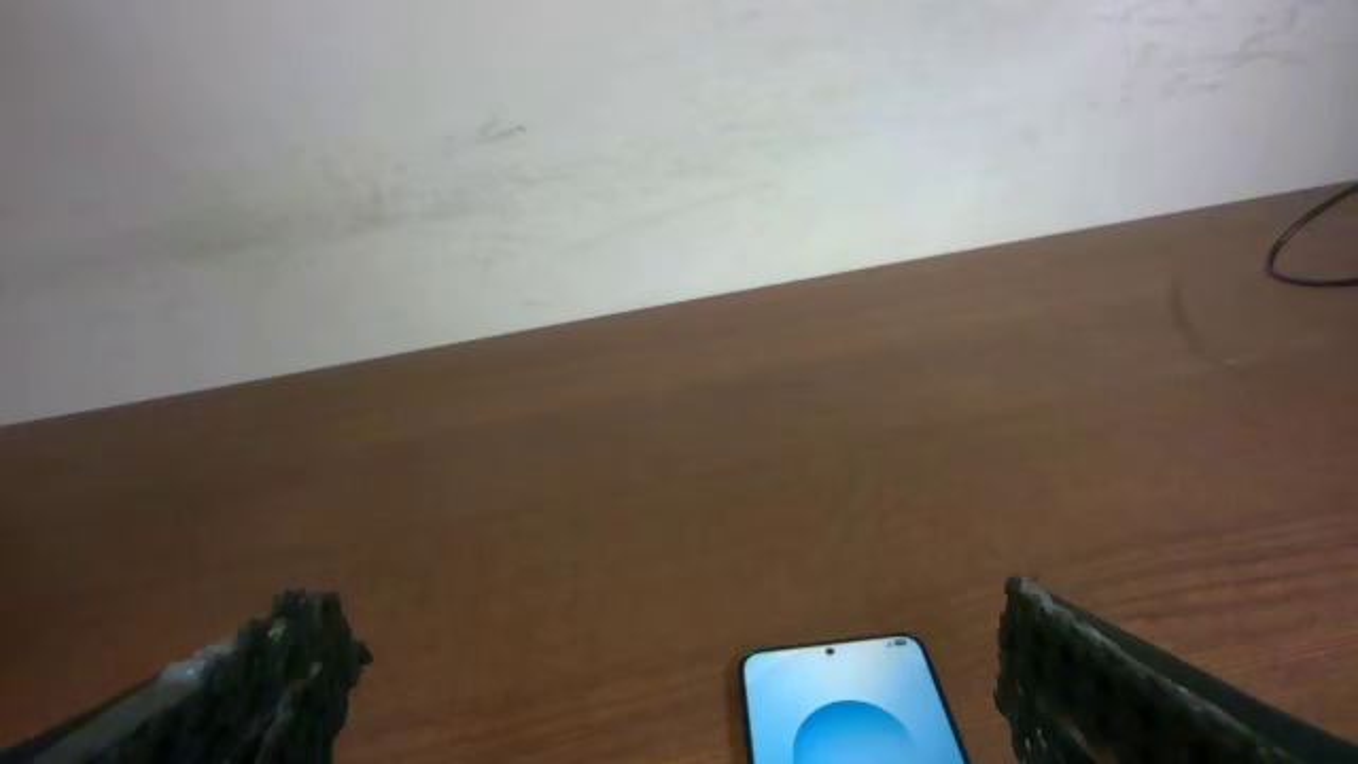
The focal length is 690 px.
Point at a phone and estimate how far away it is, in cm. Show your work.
Position in the image: (845, 707)
Endpoints: (745, 699), (943, 699)
Span in pixels = 943 − 745 = 198 px
Physical span ≈ 7.4 cm
Distance = focal length × physical span / span in pixels = 690 × 7.4 / 198 = 25.8 cm
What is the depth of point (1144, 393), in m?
0.416
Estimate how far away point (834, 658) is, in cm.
27.8
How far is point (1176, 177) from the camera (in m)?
0.637
